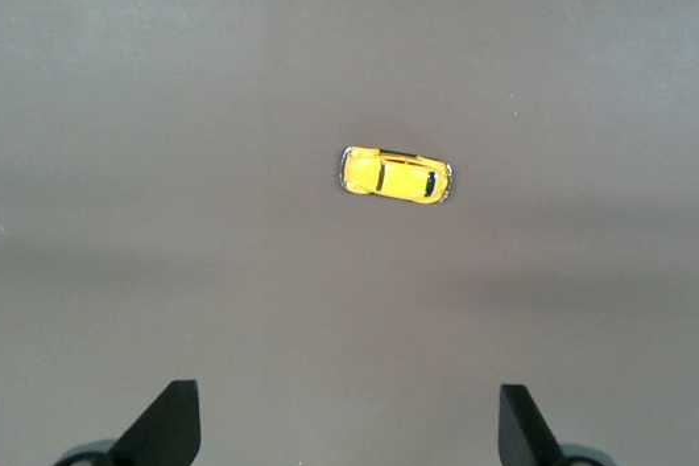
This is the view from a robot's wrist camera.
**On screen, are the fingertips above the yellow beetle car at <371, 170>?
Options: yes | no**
no

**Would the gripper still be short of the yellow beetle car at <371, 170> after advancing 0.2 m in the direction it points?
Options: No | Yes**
Yes

